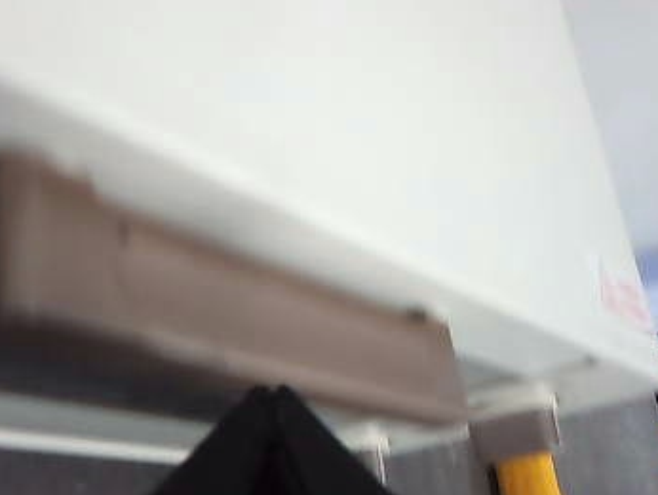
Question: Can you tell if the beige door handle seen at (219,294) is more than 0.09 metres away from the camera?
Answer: yes

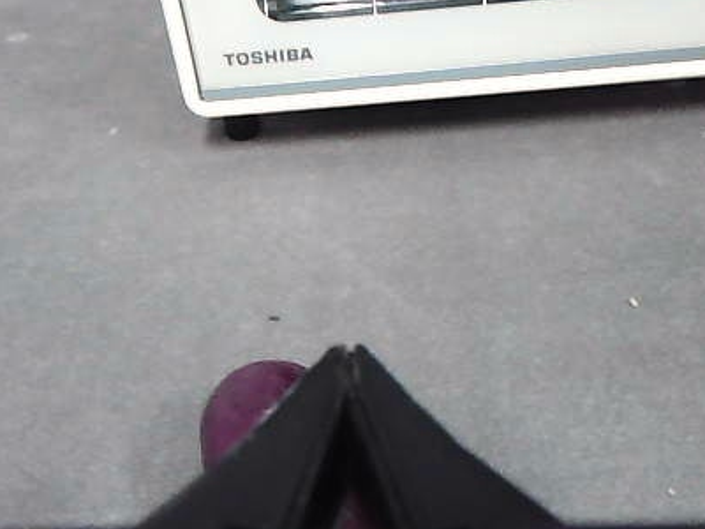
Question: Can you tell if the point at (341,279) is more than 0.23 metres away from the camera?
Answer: yes

